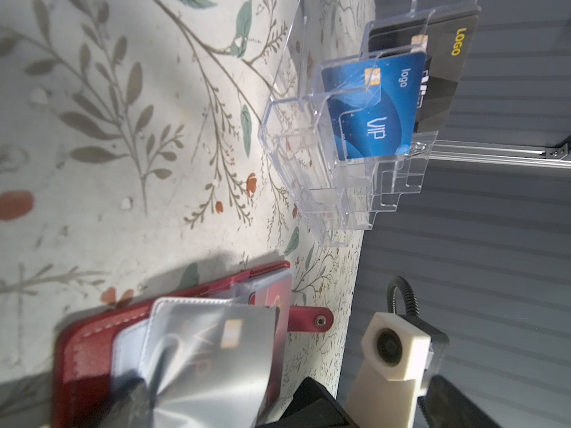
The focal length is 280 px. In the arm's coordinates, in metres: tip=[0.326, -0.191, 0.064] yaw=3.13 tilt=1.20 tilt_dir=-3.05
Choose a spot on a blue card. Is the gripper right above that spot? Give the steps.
Blue card: pixel (373, 117)
Where the gripper would land: (196, 359)
Gap right in the picture ≈ 0.140 m
Gap up in the picture ≈ 0.080 m
Picture right, in the arm's axes = (cos(yaw), sin(yaw)) = (cos(3.13), sin(3.13)) = (-1.000, 0.012)
Picture up, in the arm's axes = (-sin(yaw), cos(yaw)) = (-0.012, -1.000)
Move = gap right · picture right + gap up · picture up = 0.140 · (-1.000, 0.012) + 0.080 · (-0.012, -1.000) = (-0.141, -0.078) m
New position = tip + move = (0.326, -0.191) + (-0.141, -0.078) = (0.185, -0.269) m
Length of the move = √((-0.141)² + (-0.078)²) = 0.161 m
Lined up (within 0.02 m)? 0.161 ≥ 0.02, so no
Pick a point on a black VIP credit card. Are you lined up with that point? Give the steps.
Black VIP credit card: pixel (450, 28)
Where the gripper would land: (196, 359)
Gap right in the picture ≈ 0.128 m
Gap up in the picture ≈ 0.120 m
Picture right, in the arm's axes = (cos(yaw), sin(yaw)) = (cos(3.13), sin(3.13)) = (-1.000, 0.012)
Picture up, in the arm's axes = (-sin(yaw), cos(yaw)) = (-0.012, -1.000)
Move = gap right · picture right + gap up · picture up = 0.128 · (-1.000, 0.012) + 0.120 · (-0.012, -1.000) = (-0.129, -0.118) m
New position = tip + move = (0.326, -0.191) + (-0.129, -0.118) = (0.197, -0.309) m
Length of the move = √((-0.129)² + (-0.118)²) = 0.175 m
Lined up (within 0.02 m)? 0.175 ≥ 0.02, so no
